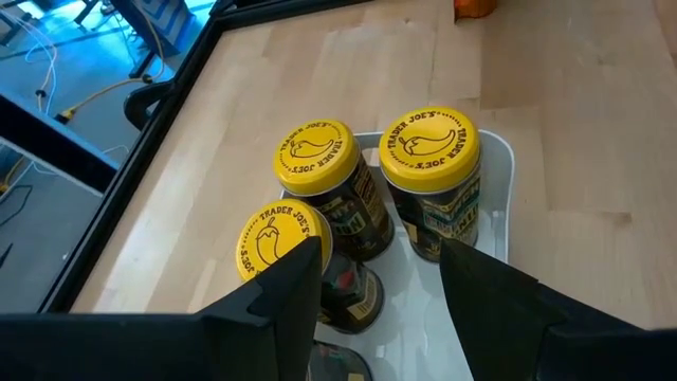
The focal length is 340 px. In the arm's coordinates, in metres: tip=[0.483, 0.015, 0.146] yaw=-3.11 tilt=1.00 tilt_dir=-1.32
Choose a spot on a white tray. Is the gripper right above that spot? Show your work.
White tray: at (407, 345)
Spot straight below the gripper: (428, 343)
Gap right in the image: about -0.013 m
Gap up in the image: about 0.000 m
Image right, in the arm's axes = (cos(yaw), sin(yaw)) = (cos(-3.11), sin(-3.11)) = (-1.000, -0.032)
Image up, in the arm's axes = (-sin(yaw), cos(yaw)) = (0.032, -1.000)
Move = gap right * image right + gap up * image up = -0.013 * (-1.000, -0.032) + 0.000 * (0.032, -1.000) = (0.013, 0.000) m
Goal = tip + move = (0.483, 0.015) + (0.013, 0.000) = (0.496, 0.015) m
Distance to move = sqrt(0.013^2 + 0.000^2) = 0.013 m
Lined up (within 0.02 m)? 0.013 < 0.02, so yes
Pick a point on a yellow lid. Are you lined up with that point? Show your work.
Yellow lid: at (428, 147)
Spot straight below the gripper: (428, 343)
Gap right in the image: about 0.024 m
Gap up in the image: about 0.065 m
Image right, in the arm's axes = (cos(yaw), sin(yaw)) = (cos(-3.11), sin(-3.11)) = (-1.000, -0.032)
Image up, in the arm's axes = (-sin(yaw), cos(yaw)) = (0.032, -1.000)
Move = gap right * image right + gap up * image up = 0.024 * (-1.000, -0.032) + 0.065 * (0.032, -1.000) = (-0.022, -0.066) m
Goal = tip + move = (0.483, 0.015) + (-0.022, -0.066) = (0.461, -0.051) m
Distance to move = sqrt((-0.022)^2 + (-0.066)^2) = 0.070 m
Lined up (within 0.02 m)? 0.070 >= 0.02, so no
